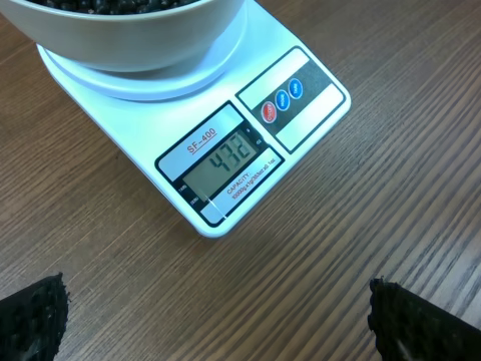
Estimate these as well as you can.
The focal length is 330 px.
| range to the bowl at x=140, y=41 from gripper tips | 11.6 centimetres. |
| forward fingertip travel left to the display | 12.7 centimetres. |
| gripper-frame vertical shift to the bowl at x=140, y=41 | 6.4 centimetres up. |
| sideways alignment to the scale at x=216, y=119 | 0.6 centimetres to the left. |
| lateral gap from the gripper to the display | 0.4 centimetres to the right. |
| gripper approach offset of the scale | 13.9 centimetres. |
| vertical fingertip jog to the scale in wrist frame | 1.4 centimetres up. |
